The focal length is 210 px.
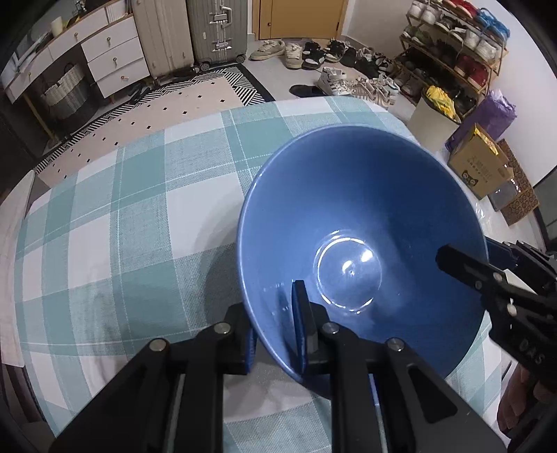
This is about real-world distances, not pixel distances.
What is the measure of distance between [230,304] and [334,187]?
12.2 centimetres

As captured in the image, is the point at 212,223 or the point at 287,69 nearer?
the point at 212,223

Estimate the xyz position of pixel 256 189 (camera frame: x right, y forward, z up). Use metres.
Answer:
(-0.010, 0.105, 0.021)

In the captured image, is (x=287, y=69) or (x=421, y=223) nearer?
(x=421, y=223)

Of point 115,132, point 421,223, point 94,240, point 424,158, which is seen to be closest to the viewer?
point 424,158

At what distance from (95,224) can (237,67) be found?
4.541 ft

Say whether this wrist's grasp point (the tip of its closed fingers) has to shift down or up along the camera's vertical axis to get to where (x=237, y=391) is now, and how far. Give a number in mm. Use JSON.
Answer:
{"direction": "down", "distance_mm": 95}

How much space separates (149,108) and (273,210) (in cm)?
123.8

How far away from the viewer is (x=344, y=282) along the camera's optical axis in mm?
160

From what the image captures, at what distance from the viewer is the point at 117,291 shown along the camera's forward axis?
15.6cm

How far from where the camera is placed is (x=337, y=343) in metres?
0.07

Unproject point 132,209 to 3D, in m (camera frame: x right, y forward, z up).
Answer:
(-0.153, 0.187, 0.023)

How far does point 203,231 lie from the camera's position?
18.4 centimetres

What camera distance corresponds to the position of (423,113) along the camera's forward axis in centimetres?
69.7

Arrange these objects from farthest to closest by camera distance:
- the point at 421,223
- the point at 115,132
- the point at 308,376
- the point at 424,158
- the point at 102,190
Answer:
the point at 115,132 → the point at 102,190 → the point at 421,223 → the point at 424,158 → the point at 308,376

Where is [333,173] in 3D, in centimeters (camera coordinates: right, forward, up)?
(4.1, 14.6, 4.2)

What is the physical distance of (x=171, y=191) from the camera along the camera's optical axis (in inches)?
7.78

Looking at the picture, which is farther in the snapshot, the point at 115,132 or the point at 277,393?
the point at 115,132

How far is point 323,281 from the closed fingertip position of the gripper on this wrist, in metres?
0.04

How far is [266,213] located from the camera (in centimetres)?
11.5

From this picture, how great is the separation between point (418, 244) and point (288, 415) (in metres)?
0.18

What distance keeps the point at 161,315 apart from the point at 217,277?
6.2cm

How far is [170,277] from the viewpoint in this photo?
0.17 metres

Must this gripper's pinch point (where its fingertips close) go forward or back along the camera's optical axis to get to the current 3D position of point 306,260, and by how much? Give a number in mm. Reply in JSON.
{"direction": "forward", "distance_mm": 22}

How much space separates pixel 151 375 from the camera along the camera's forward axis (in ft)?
0.16

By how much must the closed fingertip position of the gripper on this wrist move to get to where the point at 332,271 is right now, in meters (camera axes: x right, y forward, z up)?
(0.044, 0.030, 0.004)

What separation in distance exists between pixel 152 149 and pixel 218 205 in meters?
0.13
